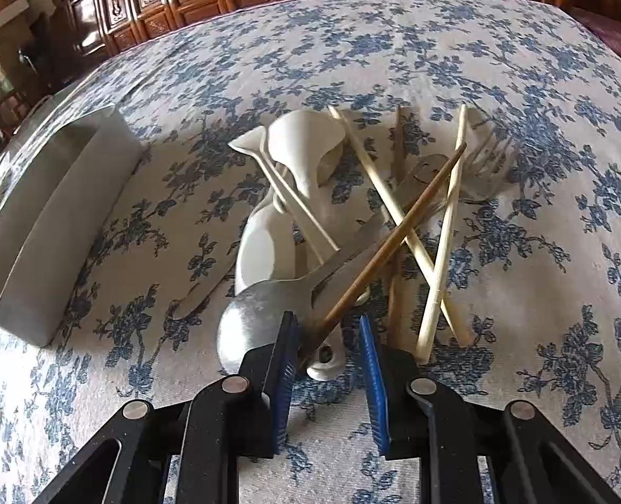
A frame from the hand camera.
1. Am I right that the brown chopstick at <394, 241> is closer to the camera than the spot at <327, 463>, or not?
No.
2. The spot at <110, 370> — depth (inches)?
6 inches.
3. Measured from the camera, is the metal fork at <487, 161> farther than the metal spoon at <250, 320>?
Yes.
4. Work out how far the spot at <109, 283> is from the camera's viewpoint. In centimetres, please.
19 centimetres.
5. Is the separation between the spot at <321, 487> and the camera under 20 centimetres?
Yes.
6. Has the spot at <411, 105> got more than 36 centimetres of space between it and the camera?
No.
